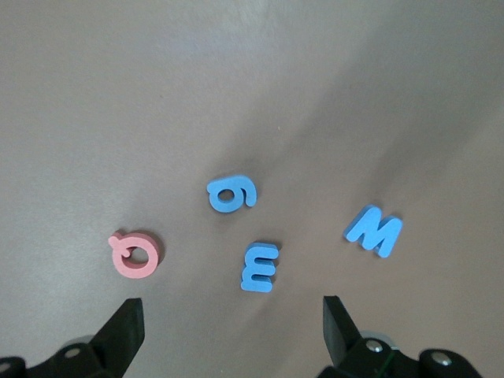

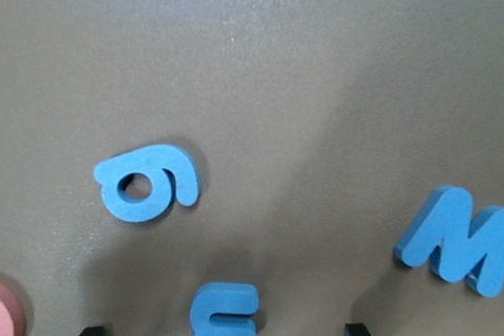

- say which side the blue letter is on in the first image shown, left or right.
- Right.
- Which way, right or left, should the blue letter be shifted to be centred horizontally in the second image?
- Left.
